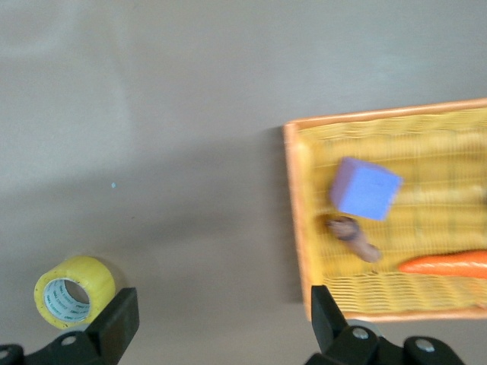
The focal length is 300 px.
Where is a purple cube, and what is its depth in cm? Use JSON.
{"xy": [364, 189], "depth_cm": 36.5}
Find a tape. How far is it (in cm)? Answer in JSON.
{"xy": [73, 292], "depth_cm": 50.9}
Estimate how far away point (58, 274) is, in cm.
45.3
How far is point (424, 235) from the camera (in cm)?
43.2
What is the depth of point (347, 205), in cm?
36.9
